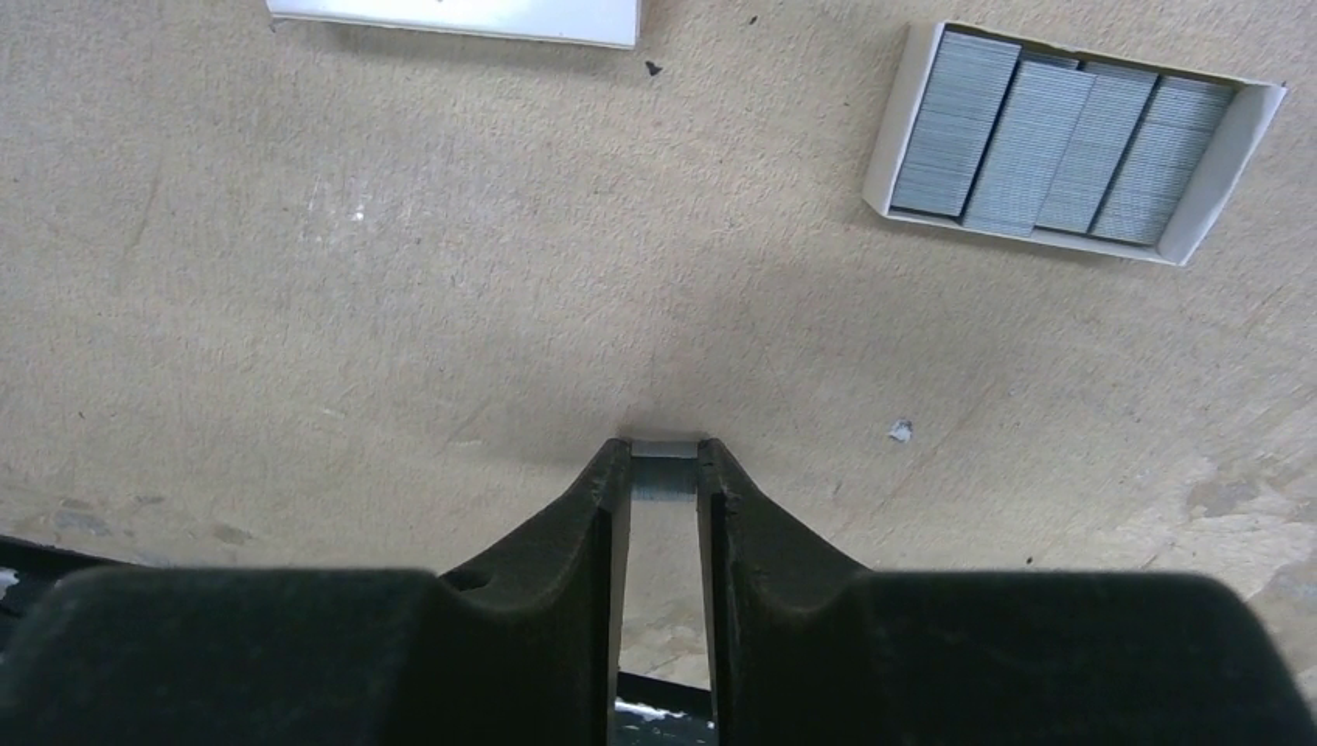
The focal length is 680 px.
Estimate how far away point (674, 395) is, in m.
0.145
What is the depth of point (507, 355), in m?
0.141
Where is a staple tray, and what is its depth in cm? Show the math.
Position in the image: (1072, 148)
Endpoints: (883, 113), (1236, 181)
Apparent size = sqrt((1236 - 883)^2 + (181 - 113)^2) = 359 px
Physical size: about 5.8 cm
Distance = focal length * physical size / apparent size = 680 * 5.8 / 359 = 11.0 cm
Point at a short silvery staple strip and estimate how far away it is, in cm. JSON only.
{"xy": [668, 449], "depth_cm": 15.1}
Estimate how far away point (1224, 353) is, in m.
0.139
